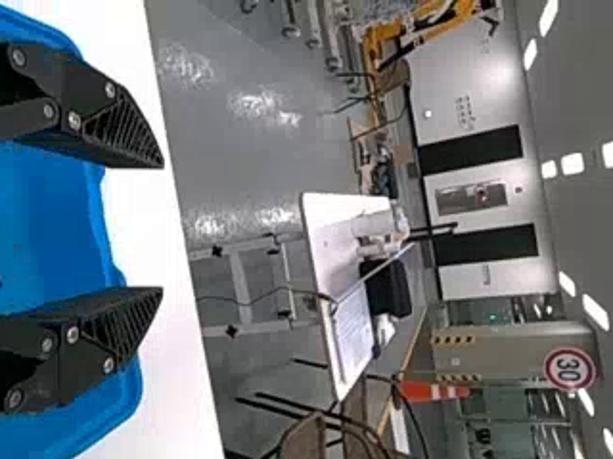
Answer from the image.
Is pixel column 376, row 234 further away from the camera than pixel column 301, row 394? Return a boolean.
False

In terms of distance from the camera, does pixel column 244, row 297 exceed pixel column 179, row 131? Return a boolean.
False

Pixel column 108, row 389 vs pixel column 531, row 190: is the first one nearer the camera? Return a boolean.
True

depth of pixel column 318, row 58
Report lengths in meters.
Its depth is about 3.96 m.

Pixel column 108, row 389 to pixel column 376, row 234, how far? Report lengths in meters.
Just about 1.23 m.

